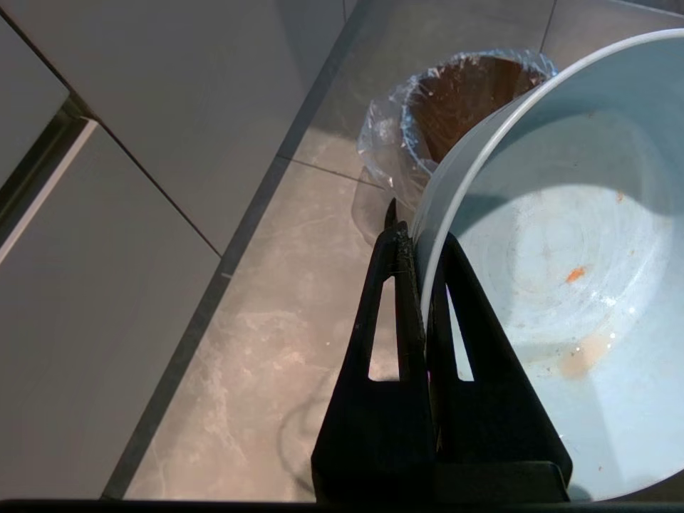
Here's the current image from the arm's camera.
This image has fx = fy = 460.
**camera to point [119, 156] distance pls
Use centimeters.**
43.6 cm

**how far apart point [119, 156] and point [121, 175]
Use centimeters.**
2.0 cm

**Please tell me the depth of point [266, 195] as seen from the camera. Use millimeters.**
861 mm

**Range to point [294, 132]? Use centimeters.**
91.0 cm

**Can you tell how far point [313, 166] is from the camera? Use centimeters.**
88.1 cm

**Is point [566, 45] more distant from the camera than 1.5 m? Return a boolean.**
false

